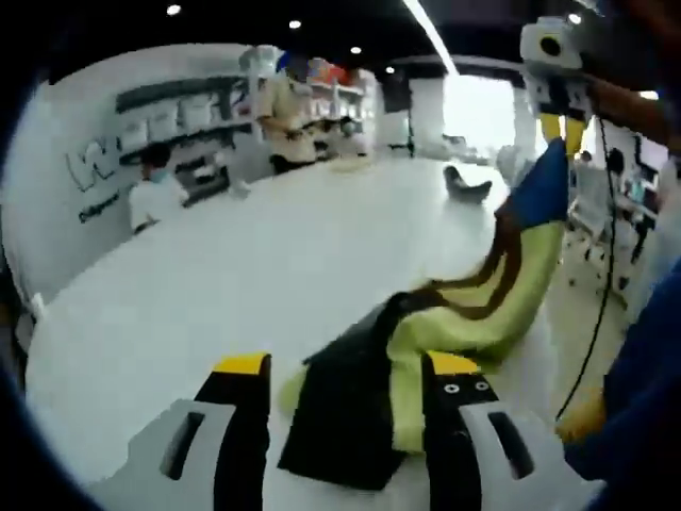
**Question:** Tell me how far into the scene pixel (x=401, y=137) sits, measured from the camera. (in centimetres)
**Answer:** 420.6 cm

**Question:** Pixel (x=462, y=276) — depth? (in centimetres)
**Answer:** 30.4 cm

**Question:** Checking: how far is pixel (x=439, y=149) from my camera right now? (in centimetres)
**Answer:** 285.4 cm

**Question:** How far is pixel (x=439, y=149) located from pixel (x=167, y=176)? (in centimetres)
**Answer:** 329.3 cm

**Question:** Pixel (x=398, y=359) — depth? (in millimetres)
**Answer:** 184 mm

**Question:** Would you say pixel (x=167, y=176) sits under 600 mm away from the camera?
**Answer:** no

